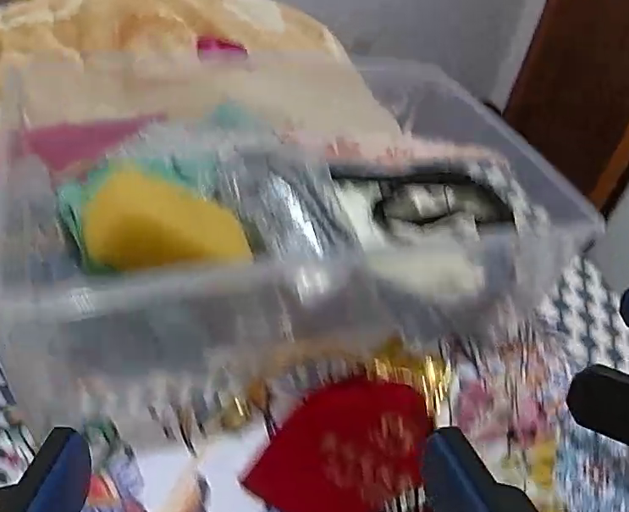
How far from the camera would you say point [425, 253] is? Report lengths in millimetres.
176 millimetres

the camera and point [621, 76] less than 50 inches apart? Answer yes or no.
no

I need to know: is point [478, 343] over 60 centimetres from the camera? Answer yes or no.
no

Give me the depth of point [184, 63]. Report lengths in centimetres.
25.5 centimetres

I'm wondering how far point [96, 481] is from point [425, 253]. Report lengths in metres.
0.140 metres

